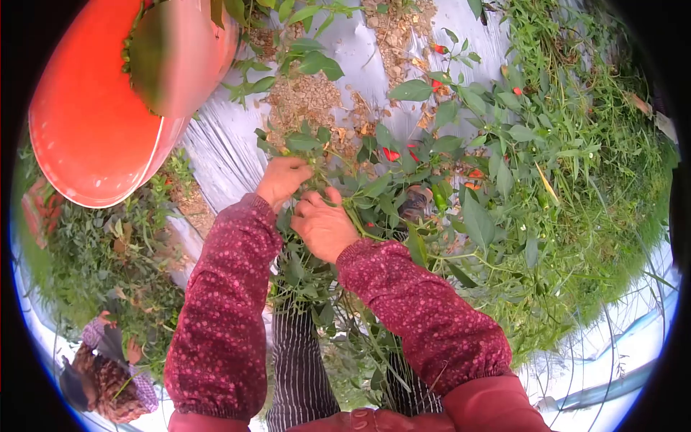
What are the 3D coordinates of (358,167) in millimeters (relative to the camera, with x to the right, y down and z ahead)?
(24, -126, 549)

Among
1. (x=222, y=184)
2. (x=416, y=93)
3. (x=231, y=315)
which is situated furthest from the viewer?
(x=222, y=184)

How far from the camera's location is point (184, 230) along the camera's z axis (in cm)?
69.5

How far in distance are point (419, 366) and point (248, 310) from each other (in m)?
0.21

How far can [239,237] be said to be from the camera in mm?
239

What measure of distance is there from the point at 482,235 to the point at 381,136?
0.25 meters

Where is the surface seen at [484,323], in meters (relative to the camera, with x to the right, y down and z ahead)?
(0.155, 0.120, 0.198)

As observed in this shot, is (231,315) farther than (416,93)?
No

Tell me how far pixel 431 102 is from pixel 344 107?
196 mm

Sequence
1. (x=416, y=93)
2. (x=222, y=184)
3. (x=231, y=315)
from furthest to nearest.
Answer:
1. (x=222, y=184)
2. (x=416, y=93)
3. (x=231, y=315)

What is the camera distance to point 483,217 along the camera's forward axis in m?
0.25

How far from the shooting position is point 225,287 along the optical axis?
0.21 metres

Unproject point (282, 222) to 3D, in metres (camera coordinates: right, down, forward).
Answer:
(-0.106, 0.008, 0.346)

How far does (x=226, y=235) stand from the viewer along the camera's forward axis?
0.808ft

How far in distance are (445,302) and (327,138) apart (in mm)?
371

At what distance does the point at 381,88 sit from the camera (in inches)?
16.33

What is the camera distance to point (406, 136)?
475 millimetres

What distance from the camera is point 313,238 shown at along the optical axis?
13.11 inches

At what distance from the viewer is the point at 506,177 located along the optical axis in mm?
247

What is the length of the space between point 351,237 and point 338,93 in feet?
1.05

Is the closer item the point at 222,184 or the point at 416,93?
the point at 416,93

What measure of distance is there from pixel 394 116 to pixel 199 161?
0.52 meters
